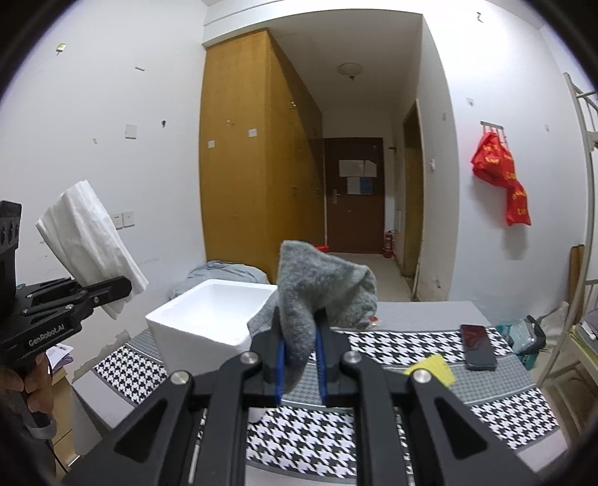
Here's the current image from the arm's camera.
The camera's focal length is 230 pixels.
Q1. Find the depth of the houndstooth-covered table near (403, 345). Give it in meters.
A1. 0.436 meters

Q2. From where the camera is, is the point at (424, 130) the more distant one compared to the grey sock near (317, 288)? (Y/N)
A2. Y

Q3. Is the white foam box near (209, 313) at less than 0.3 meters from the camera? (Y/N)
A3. N

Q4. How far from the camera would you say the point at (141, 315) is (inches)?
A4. 44.5 inches

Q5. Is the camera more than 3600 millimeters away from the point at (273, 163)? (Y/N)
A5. N

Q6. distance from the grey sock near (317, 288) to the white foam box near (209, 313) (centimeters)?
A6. 37.7 centimeters

